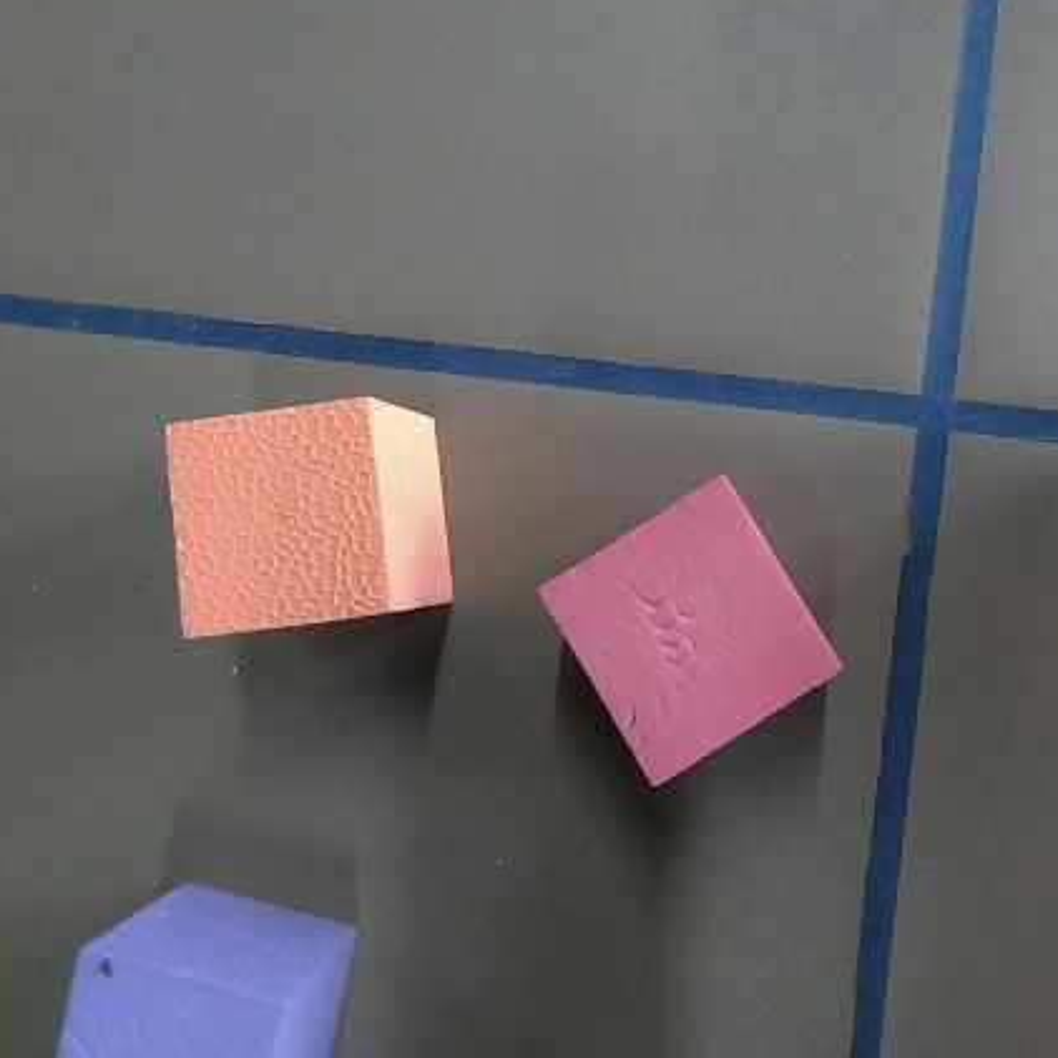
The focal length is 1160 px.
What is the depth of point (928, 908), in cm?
35.6
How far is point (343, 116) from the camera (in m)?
0.389
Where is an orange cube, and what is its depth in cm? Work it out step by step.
Location: (307, 506)
Endpoints: (175, 531), (441, 496)
Apparent size = √((441 - 175)² + (531 - 496)²) = 268 px
Physical size ≈ 7.9 cm
Distance from the camera = focal length · physical size / apparent size = 1160 · 7.9 / 268 = 34.2 cm
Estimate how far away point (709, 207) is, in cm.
37.5
